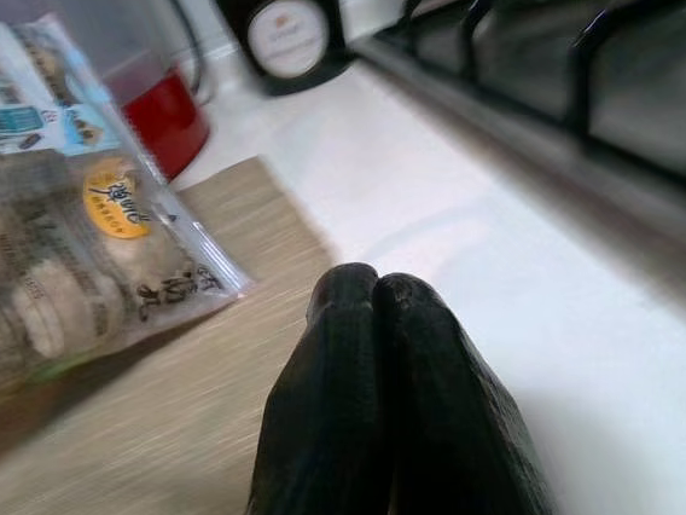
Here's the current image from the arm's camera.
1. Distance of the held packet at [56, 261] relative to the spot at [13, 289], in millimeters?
14 millimeters
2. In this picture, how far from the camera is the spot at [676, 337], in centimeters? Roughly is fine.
12 centimeters
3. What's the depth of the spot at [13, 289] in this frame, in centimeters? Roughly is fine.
14 centimeters
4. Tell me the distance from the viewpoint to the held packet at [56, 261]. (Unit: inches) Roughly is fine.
6 inches
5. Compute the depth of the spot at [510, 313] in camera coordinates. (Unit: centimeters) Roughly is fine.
14 centimeters
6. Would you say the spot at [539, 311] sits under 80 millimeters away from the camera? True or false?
False
